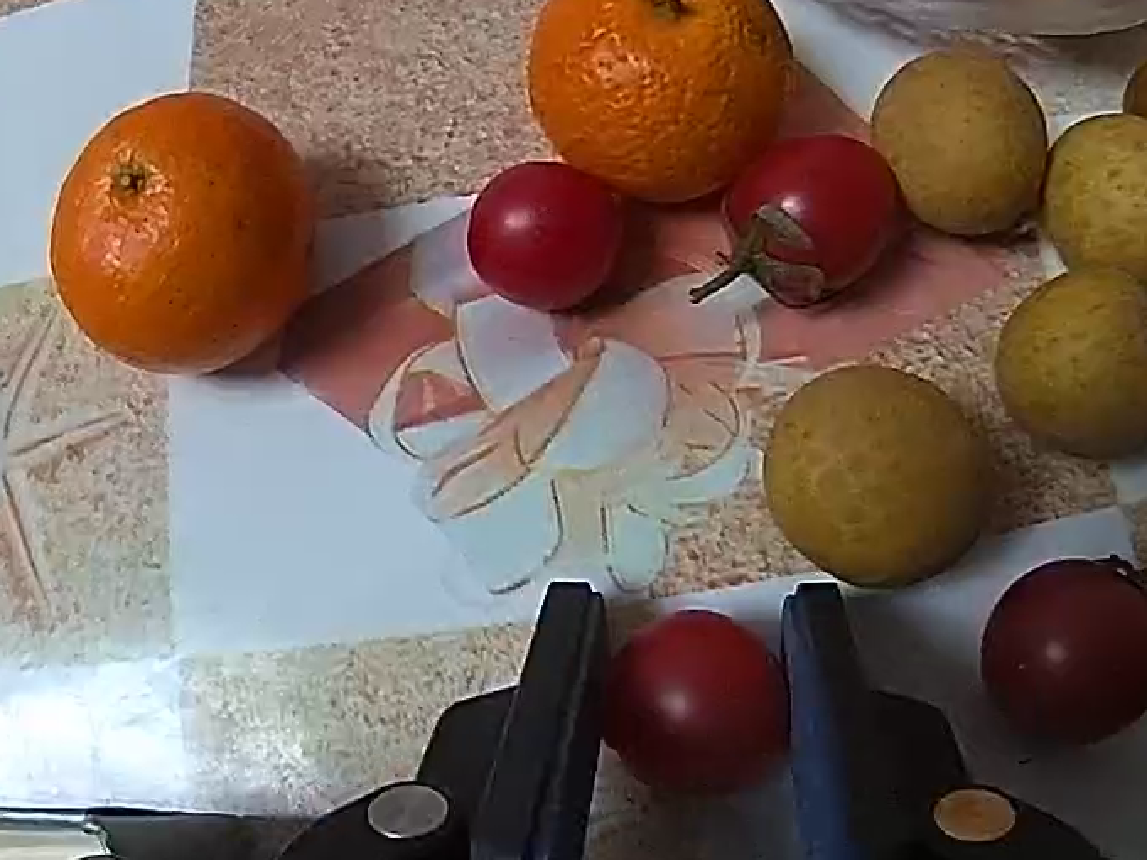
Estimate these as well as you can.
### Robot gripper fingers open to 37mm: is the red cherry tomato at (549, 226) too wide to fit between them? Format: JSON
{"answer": false}

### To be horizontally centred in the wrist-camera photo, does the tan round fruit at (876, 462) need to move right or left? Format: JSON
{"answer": "left"}

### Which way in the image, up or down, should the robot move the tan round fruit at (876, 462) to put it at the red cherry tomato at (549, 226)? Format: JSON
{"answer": "up"}

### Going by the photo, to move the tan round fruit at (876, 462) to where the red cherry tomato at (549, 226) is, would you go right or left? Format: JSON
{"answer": "left"}

